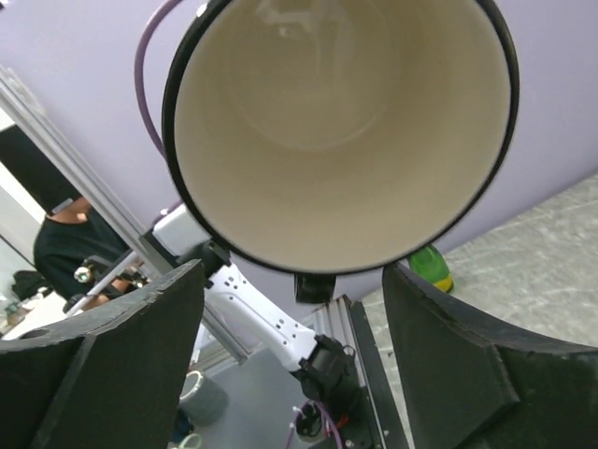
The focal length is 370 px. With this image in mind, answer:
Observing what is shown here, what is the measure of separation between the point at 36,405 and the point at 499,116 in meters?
0.13

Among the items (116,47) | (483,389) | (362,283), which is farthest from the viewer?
(362,283)

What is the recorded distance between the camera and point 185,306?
12.4 cm

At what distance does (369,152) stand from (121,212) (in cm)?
75.4

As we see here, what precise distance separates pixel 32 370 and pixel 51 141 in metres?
0.80

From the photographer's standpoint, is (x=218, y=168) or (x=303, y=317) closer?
(x=218, y=168)

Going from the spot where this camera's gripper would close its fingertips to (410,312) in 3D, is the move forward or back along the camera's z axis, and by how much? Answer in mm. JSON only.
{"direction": "back", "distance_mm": 42}

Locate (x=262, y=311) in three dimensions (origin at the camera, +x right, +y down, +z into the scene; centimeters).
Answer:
(-6.9, 14.0, 57.7)

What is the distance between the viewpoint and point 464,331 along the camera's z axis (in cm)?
7.7

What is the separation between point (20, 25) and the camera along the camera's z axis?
26.38 inches

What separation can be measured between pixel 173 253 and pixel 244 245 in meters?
0.46

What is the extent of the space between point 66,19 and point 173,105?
0.79 meters

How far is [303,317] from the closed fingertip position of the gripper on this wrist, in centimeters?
81.7

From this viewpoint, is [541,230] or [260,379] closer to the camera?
[541,230]

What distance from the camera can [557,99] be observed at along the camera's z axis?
29.66 inches

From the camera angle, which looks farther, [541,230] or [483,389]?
[541,230]

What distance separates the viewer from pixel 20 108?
67.1 centimetres

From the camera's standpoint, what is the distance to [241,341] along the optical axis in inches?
36.75

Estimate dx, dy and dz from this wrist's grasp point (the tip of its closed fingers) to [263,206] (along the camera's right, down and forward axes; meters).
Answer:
(-0.010, -0.024, -0.021)

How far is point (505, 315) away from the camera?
0.63 m

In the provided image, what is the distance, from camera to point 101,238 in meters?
1.49

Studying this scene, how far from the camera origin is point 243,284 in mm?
582

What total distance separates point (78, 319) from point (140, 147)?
761 mm

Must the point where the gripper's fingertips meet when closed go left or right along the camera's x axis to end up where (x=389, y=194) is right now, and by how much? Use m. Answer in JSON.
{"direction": "right", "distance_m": 0.036}

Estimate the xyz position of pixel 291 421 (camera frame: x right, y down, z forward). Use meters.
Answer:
(-0.027, 0.375, 0.689)

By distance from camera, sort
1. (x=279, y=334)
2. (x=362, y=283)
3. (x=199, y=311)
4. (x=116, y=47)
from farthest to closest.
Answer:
1. (x=362, y=283)
2. (x=116, y=47)
3. (x=279, y=334)
4. (x=199, y=311)

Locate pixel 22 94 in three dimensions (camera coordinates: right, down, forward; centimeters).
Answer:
(-53.6, -24.3, 68.7)
